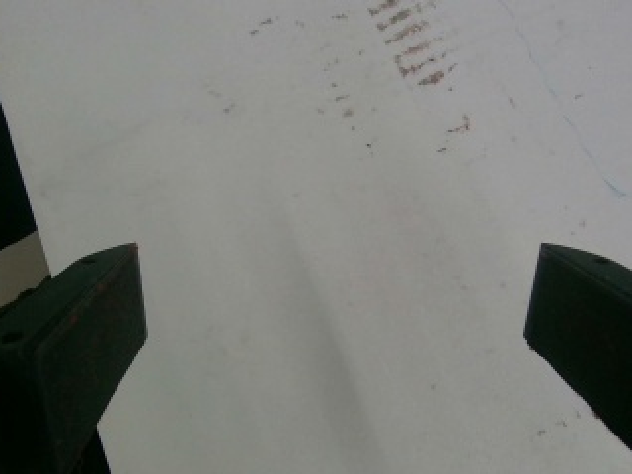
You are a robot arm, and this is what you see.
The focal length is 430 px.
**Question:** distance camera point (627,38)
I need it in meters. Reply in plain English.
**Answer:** Approximately 0.263 m.

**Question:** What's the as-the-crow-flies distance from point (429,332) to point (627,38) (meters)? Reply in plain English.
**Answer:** roughly 0.213 m

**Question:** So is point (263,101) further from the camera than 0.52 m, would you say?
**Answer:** No

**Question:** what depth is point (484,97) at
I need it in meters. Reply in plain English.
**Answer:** It's roughly 0.251 m from the lens.

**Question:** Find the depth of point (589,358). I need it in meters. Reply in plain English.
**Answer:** Roughly 0.083 m.

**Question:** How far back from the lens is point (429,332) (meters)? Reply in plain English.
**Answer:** Looks like 0.224 m.

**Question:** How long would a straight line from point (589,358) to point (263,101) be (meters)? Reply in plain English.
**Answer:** I'd say 0.207 m.

